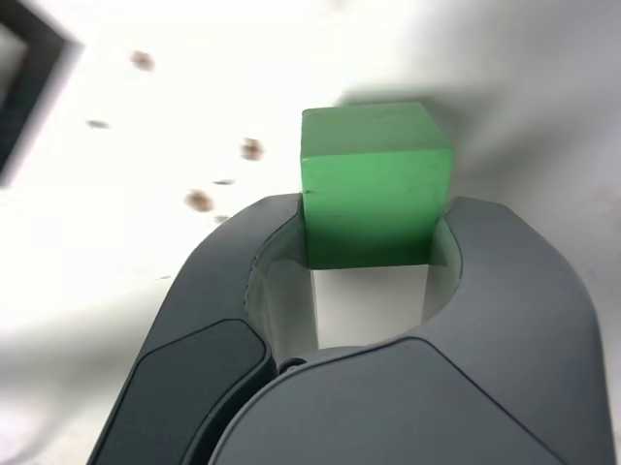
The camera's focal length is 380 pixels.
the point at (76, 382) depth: 29 cm.
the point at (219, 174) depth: 18 cm.
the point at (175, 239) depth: 20 cm.
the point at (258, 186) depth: 18 cm.
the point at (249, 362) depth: 7 cm.
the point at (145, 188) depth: 19 cm.
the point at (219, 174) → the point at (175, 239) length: 5 cm.
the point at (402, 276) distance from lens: 20 cm.
